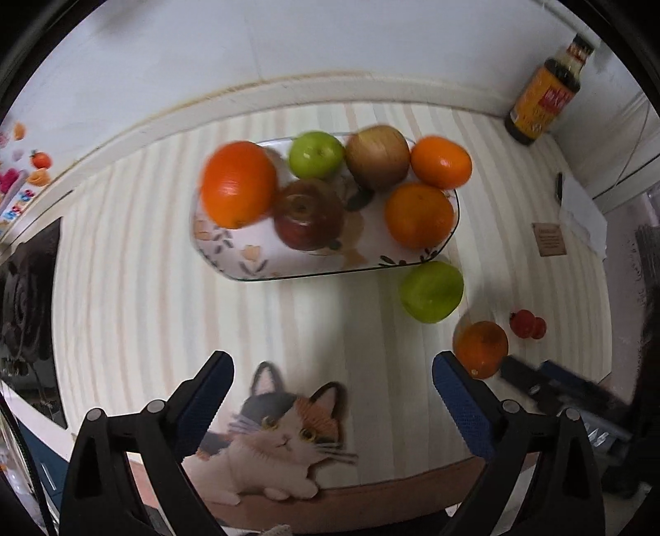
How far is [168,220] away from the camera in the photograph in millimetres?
258

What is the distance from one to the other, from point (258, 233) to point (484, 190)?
28.0 centimetres

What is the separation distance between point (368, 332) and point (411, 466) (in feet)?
0.529

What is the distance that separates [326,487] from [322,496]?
1.4 centimetres

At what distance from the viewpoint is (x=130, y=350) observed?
0.745ft

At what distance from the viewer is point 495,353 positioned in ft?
0.606

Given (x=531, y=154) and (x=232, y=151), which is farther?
(x=531, y=154)

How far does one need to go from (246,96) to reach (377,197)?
0.741 feet

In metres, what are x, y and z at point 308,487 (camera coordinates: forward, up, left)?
(0.203, -0.222, 0.025)

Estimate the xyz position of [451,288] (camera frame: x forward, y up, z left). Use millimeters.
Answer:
(195, -7, -100)

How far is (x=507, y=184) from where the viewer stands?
10.73 inches

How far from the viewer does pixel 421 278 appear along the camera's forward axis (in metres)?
0.202

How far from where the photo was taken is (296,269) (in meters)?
0.227

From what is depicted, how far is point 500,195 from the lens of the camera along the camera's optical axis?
0.881 ft

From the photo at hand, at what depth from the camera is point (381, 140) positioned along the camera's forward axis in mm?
200

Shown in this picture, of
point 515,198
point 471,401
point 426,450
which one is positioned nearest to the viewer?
point 471,401

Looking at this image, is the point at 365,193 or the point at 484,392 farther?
the point at 365,193

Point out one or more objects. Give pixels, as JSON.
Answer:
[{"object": "brown card", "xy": [549, 240]}, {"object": "dark bottle", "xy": [543, 92]}]
